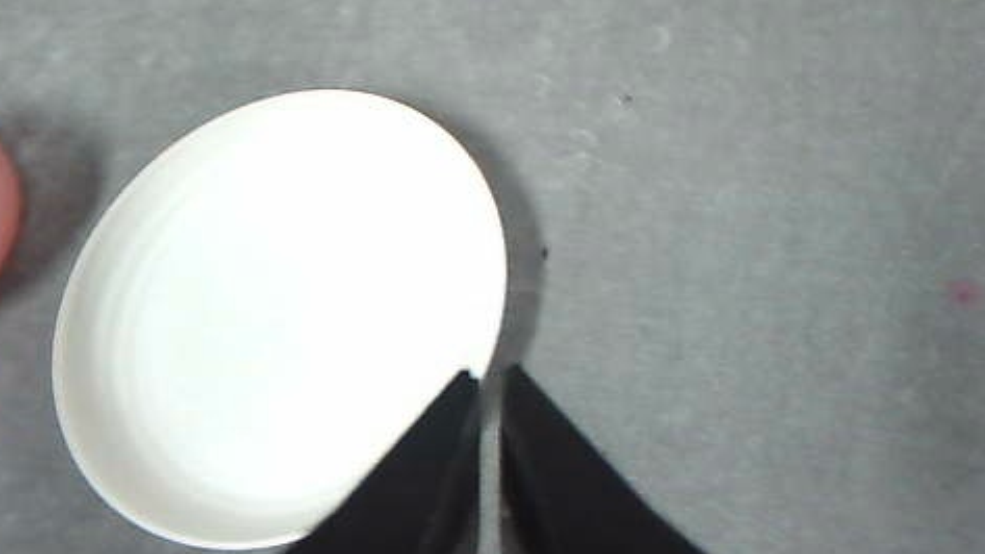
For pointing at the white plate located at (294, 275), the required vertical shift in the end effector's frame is down.
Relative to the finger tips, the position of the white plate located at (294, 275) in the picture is higher.
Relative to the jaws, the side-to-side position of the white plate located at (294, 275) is 8.5 centimetres to the left.
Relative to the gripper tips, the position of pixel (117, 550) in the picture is lower.
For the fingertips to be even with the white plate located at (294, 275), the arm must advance 26.9 centimetres.
